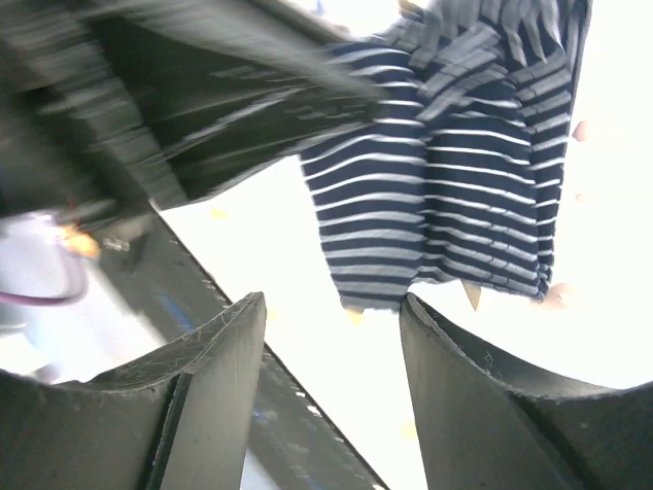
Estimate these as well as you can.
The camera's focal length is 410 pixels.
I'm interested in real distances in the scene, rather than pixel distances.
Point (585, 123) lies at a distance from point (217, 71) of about 11.5 centimeters.
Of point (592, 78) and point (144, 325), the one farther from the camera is point (144, 325).
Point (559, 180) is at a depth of 13.2 centimeters.
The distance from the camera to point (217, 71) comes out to 11.0 centimeters.
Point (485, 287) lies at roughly 14.6 centimeters from the camera.
